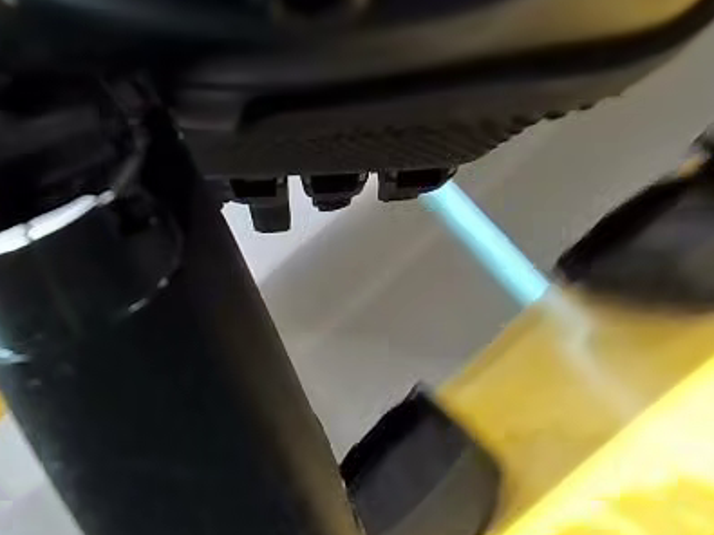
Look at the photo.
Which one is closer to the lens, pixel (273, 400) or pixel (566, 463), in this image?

pixel (273, 400)

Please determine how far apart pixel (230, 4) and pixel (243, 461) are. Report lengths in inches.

1.9 inches

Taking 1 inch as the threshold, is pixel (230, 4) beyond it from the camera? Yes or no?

yes

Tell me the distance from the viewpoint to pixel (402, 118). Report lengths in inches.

2.5 inches

